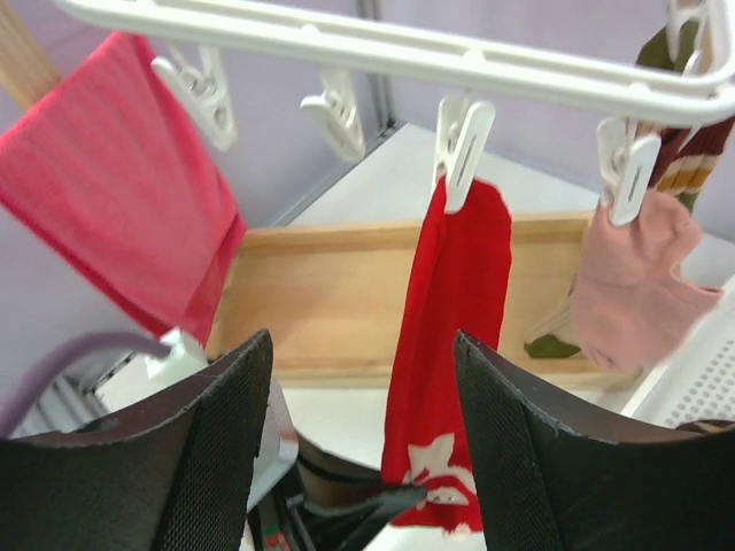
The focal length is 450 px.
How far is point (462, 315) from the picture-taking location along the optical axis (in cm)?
24.4

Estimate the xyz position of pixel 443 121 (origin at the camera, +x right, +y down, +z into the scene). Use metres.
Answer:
(0.036, -0.072, 0.208)

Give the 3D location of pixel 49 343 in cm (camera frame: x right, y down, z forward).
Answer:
(-43.5, 9.3, 61.1)

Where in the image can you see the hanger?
(345, 46)

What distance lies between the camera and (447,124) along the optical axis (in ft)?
0.679

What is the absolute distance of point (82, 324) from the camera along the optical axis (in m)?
0.634

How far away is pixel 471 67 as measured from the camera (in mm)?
182

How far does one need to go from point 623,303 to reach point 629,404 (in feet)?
0.549

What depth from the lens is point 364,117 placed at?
0.885 meters

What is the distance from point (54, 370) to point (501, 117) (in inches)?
30.83

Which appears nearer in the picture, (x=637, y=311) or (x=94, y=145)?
(x=637, y=311)

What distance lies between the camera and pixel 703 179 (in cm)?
26.5

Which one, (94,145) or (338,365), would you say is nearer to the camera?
(94,145)

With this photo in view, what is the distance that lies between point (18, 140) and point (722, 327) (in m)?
0.717

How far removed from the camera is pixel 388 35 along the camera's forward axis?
18.4cm

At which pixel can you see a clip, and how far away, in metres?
(462,149), 0.198 metres

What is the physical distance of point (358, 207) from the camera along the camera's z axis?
753 mm

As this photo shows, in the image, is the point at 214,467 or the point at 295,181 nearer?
the point at 214,467

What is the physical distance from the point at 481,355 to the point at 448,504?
0.226 meters
